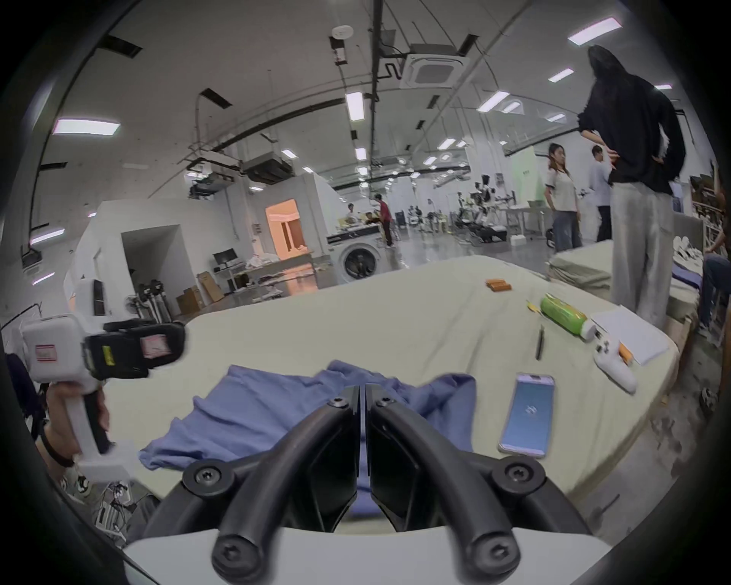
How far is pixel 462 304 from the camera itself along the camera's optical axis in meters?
0.641

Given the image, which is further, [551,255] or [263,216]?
[263,216]

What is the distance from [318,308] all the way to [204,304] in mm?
5573

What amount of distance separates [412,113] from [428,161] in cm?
221.0

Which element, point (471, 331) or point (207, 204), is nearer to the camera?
point (471, 331)

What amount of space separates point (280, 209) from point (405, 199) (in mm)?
4658

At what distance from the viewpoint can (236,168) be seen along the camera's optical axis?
4.971 m

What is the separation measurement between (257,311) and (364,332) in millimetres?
749

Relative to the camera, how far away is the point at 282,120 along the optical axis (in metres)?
3.573

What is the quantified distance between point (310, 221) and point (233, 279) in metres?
3.096

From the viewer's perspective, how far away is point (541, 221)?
12.412 feet

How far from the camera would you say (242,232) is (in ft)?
20.263

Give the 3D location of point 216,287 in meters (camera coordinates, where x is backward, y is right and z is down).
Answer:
(-5.100, -4.156, -0.145)

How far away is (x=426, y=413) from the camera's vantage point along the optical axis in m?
0.283

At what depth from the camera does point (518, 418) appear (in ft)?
0.732

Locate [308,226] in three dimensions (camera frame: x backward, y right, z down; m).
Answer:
(-6.886, -1.929, -2.244)

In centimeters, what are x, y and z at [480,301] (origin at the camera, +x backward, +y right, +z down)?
(-61.9, 35.9, 2.7)

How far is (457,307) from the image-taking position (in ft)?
2.052

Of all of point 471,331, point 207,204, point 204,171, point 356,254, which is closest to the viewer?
point 471,331

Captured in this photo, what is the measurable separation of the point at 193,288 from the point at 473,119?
9776mm

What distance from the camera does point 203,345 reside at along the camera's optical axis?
76.9cm

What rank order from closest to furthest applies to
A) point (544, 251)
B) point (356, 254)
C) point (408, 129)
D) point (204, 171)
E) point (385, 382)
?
1. point (385, 382)
2. point (356, 254)
3. point (544, 251)
4. point (204, 171)
5. point (408, 129)

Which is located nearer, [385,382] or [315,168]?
[385,382]
